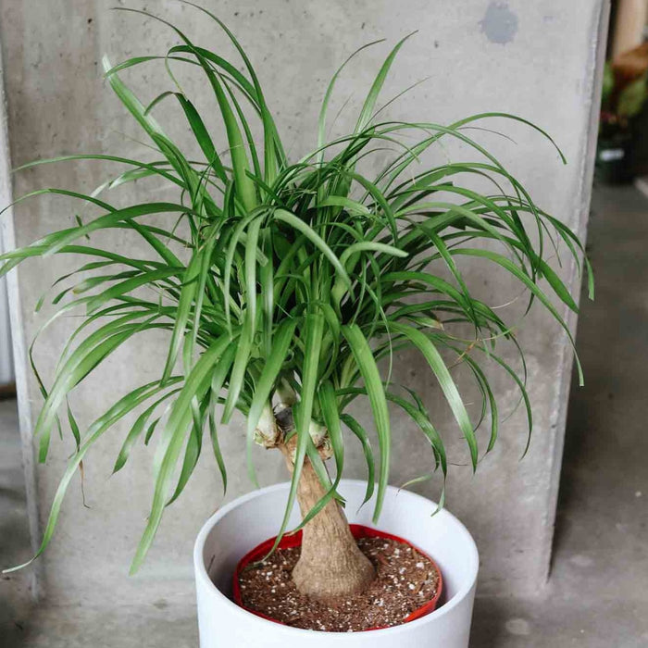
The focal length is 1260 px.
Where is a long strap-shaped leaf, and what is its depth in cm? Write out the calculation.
Pixel: (305, 406)
Endpoints: (273, 549), (316, 312)
Span in the image = √((316 − 273)² + (549 − 312)²) = 241 px
Real span ≈ 16.1 cm
Depth = focal length × real span ÷ span in the image = 1260 × 16.1 ÷ 241 = 84.2 cm
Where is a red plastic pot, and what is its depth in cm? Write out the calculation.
Pixel: (297, 542)
Endpoints: (238, 563), (440, 572)
Span in the image = √((440 − 238)² + (572 − 563)²) = 202 px
Real span ≈ 17.1 cm
Depth = focal length × real span ÷ span in the image = 1260 × 17.1 ÷ 202 = 106.7 cm
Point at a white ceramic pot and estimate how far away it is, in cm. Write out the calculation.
Pixel: (393, 518)
Endpoints: (196, 574), (477, 568)
Span in the image = √((477 − 196)² + (574 − 568)²) = 281 px
Real span ≈ 22.8 cm
Depth = focal length × real span ÷ span in the image = 1260 × 22.8 ÷ 281 = 102.2 cm
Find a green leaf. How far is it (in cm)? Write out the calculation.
Pixel: (375, 404)
Endpoints: (355, 324), (377, 518)
Span in the image = √((377 − 355)² + (518 − 324)²) = 195 px
Real span ≈ 13.1 cm
Depth = focal length × real span ÷ span in the image = 1260 × 13.1 ÷ 195 = 84.6 cm
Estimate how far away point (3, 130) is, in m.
1.07
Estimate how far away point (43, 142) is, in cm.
107.8
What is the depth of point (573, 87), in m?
1.10
